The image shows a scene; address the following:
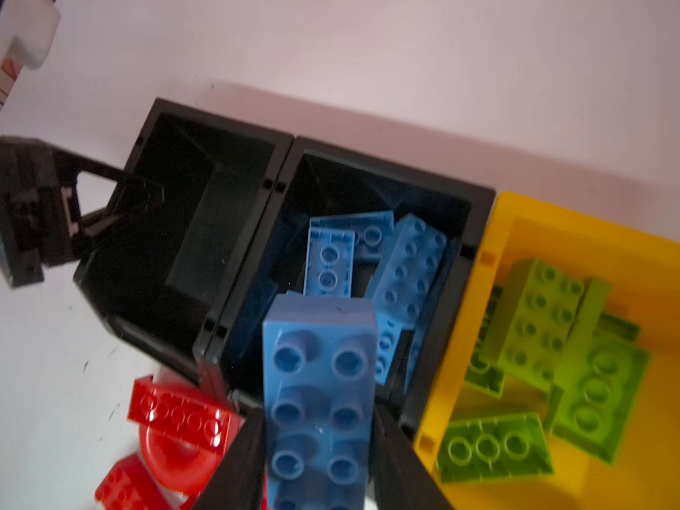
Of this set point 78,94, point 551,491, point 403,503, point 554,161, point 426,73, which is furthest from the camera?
point 78,94

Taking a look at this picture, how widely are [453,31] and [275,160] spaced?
206mm

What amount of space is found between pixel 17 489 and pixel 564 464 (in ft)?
1.543

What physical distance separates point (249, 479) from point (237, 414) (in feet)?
0.517

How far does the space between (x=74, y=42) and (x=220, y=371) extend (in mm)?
497

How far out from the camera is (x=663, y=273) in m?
0.149

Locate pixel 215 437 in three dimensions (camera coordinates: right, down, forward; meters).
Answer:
(-0.095, 0.130, 0.217)

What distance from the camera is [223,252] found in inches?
10.57

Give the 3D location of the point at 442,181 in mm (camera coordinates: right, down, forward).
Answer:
(57, -38, 169)

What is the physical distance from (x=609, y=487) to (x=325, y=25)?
0.399 m

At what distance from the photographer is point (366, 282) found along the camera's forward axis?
0.233 metres

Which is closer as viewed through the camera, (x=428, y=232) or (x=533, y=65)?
(x=428, y=232)

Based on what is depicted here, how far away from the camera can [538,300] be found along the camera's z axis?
0.174m

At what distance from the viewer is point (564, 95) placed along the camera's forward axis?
0.239 m

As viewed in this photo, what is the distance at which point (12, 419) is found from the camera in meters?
0.281

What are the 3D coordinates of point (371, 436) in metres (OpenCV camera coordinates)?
(0.009, 0.050, 0.087)

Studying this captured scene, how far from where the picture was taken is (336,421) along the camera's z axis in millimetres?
82

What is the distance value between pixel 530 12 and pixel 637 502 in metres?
0.326

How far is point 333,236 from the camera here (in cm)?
21.5

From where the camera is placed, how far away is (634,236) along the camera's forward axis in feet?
0.478

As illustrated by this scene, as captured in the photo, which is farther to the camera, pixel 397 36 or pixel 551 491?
pixel 397 36

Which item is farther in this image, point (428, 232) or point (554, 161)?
point (554, 161)

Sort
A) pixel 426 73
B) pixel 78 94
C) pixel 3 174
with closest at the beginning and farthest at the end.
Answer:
pixel 3 174 < pixel 426 73 < pixel 78 94
